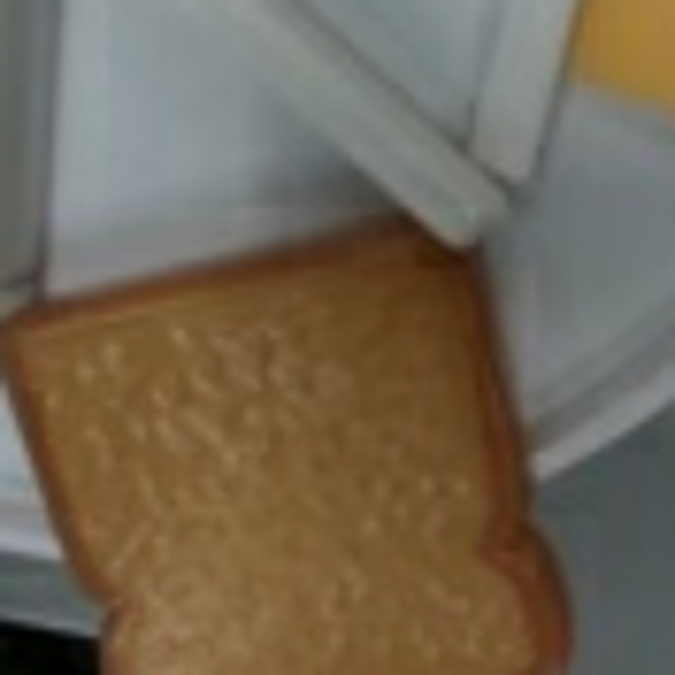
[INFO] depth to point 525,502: 186 mm
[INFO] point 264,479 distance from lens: 192 mm
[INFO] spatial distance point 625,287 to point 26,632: 312 mm
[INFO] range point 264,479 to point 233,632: 29 mm
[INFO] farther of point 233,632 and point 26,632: point 26,632
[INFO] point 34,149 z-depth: 189 mm
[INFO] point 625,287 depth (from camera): 183 mm
